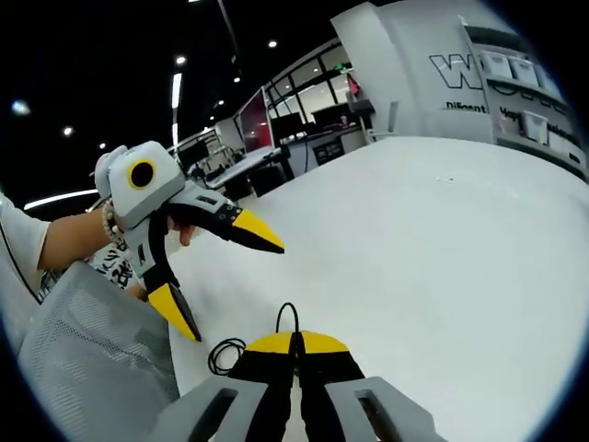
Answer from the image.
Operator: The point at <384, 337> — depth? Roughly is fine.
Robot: The camera is 14cm from the point at <384, 337>.
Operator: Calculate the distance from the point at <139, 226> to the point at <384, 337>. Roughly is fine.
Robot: Close to 24cm.
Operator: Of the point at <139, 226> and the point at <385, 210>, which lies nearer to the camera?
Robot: the point at <139, 226>
